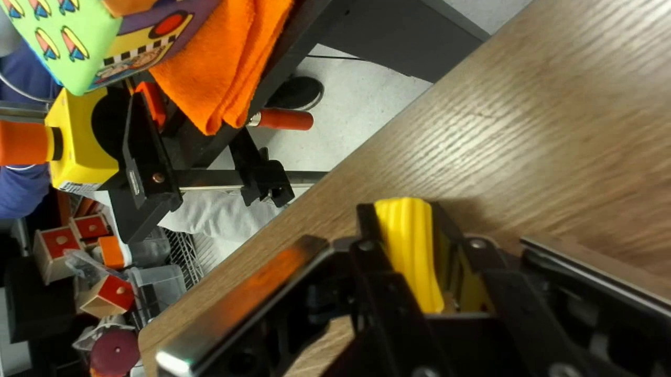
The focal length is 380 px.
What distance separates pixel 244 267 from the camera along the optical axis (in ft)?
0.90

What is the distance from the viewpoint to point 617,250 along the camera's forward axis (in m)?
0.13

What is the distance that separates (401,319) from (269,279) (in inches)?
1.57

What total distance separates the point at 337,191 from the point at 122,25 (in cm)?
13.1

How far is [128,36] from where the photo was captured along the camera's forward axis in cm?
18.7

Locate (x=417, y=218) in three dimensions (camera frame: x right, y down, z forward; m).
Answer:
(0.031, 0.011, 0.151)

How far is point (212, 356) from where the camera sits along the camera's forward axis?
8.1 cm

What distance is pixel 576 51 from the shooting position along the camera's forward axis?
13.9cm

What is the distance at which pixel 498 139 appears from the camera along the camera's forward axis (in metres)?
0.16

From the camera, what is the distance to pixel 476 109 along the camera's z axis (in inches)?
6.44

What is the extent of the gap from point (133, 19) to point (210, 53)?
0.05m

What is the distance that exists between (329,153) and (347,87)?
0.633 ft

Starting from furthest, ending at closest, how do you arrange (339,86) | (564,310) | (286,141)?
(286,141), (339,86), (564,310)

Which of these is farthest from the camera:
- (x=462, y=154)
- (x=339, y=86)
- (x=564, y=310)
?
(x=339, y=86)

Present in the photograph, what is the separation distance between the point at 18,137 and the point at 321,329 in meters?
0.33

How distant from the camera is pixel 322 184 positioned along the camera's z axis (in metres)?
0.22

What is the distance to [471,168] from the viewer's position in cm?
16.6

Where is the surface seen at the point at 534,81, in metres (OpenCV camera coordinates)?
(0.076, -0.042, 0.149)

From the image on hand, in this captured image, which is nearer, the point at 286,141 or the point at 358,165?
the point at 358,165

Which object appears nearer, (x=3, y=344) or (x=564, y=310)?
(x=564, y=310)

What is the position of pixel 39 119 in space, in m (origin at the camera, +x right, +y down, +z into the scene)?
(-0.332, -0.079, 0.429)

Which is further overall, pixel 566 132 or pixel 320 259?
pixel 566 132

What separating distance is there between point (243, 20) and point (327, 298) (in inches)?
6.91
